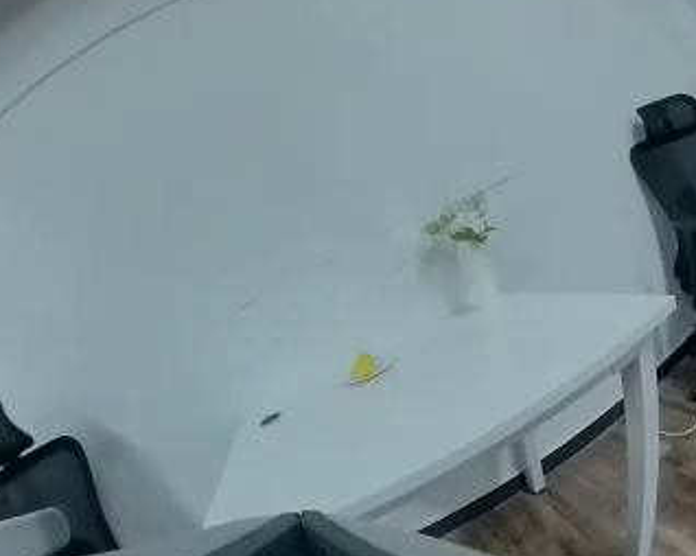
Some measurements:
Is point [49, 257] nearer to the point the photo was taken from than point [399, 476]?
Options: Yes | No
Answer:
No
Point [169, 346] is how far from the camera?
Options: 1481 mm | 559 mm | 2410 mm | 910 mm
Answer:
910 mm
What is the depth value of point [279, 395]?
Options: 1647 mm | 962 mm | 4820 mm | 2817 mm
Answer:
962 mm
